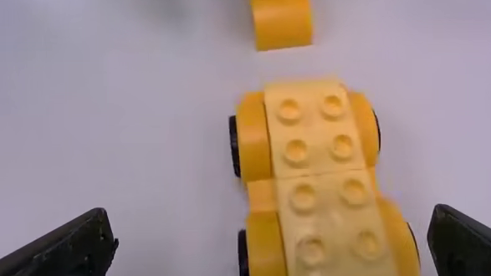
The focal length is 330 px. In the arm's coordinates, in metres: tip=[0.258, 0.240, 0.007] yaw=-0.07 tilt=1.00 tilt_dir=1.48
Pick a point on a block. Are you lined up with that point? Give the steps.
Block: at (280, 5)
Going straight down, the gripper lands at: (269, 235)
Offset right in the image: about 0.007 m
Offset up in the image: about 0.118 m
Image right, in the arm's axes = (cos(yaw), sin(yaw)) = (cos(-0.07), sin(-0.07)) = (0.998, -0.070)
Image up, in the arm's axes = (-sin(yaw), cos(yaw)) = (0.070, 0.998)
Move = offset right * image right + offset up * image up = 0.007 * (0.998, -0.070) + 0.118 * (0.070, 0.998) = (0.015, 0.117) m
New position = tip + move = (0.258, 0.240) + (0.015, 0.117) = (0.273, 0.357) m
Length of the move = sqrt(0.015^2 + 0.117^2) = 0.118 m
Lined up (within 0.02 m)? 0.118 >= 0.02, so no
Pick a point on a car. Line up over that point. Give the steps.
Car: at (322, 186)
Going straight down, the gripper lands at: (269, 235)
Offset right in the image: about 0.017 m
Offset up in the image: about 0.013 m
Image right, in the arm's axes = (cos(yaw), sin(yaw)) = (cos(-0.07), sin(-0.07)) = (0.998, -0.070)
Image up, in the arm's axes = (-sin(yaw), cos(yaw)) = (0.070, 0.998)
Move = offset right * image right + offset up * image up = 0.017 * (0.998, -0.070) + 0.013 * (0.070, 0.998) = (0.018, 0.012) m
New position = tip + move = (0.258, 0.240) + (0.018, 0.012) = (0.276, 0.252) m
Length of the move = sqrt(0.018^2 + 0.012^2) = 0.022 m
Lined up to begin with (within 0.02 m)? 0.022 >= 0.02, so no
